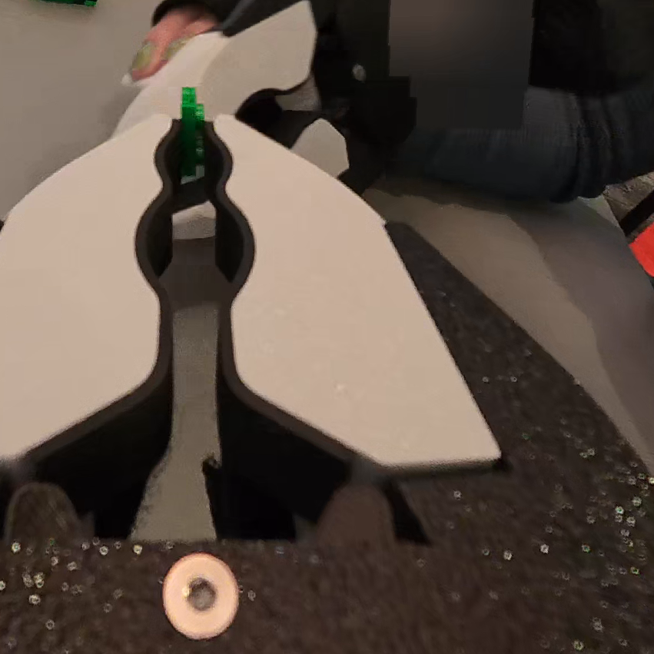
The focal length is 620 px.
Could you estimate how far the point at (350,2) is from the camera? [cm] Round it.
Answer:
21
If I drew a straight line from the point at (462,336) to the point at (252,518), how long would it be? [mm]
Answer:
122
